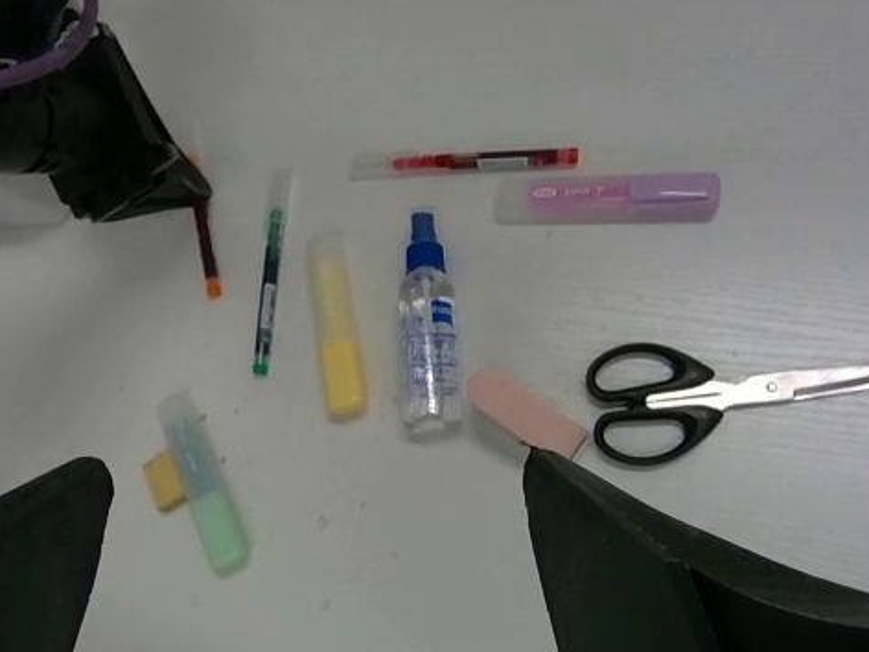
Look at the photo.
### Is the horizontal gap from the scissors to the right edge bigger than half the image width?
No.

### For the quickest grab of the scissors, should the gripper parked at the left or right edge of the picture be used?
Right.

